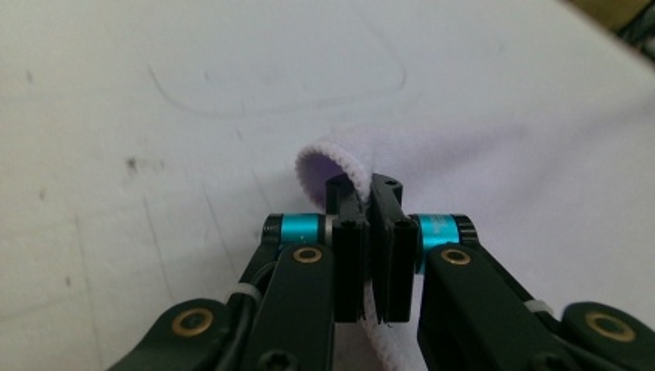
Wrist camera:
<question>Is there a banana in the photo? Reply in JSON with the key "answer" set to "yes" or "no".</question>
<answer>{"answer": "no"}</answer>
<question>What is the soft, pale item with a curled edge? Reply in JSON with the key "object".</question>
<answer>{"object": "cloth"}</answer>
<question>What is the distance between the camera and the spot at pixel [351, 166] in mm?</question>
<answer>The depth is 99 mm.</answer>
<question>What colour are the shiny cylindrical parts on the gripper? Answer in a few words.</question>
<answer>Bright turquoise blue</answer>
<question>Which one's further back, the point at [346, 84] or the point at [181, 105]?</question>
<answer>The point at [346, 84] is farther.</answer>
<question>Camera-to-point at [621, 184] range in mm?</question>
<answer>Depth: 208 mm.</answer>
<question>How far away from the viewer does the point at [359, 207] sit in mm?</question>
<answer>Somewhere near 91 mm.</answer>
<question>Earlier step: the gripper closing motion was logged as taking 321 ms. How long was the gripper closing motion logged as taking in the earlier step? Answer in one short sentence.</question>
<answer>The gripper closing motion was logged as taking 321 ms.</answer>
